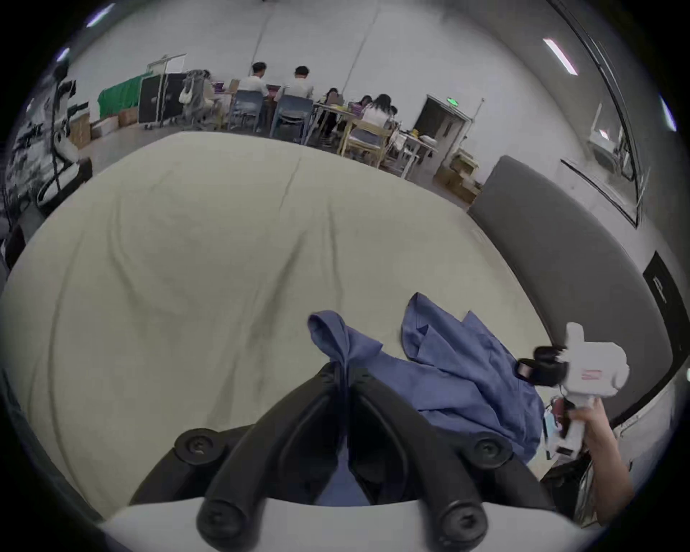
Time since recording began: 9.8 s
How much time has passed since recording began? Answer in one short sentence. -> 9.8 s have passed since recording began.
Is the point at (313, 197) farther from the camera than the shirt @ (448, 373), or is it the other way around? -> The point at (313, 197).
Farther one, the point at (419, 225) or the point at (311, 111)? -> The point at (311, 111).
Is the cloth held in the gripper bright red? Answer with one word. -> No
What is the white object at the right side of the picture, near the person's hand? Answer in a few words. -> A white handheld device
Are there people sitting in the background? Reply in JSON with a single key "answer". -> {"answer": "yes"}
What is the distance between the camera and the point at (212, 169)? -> 51.9 centimeters.
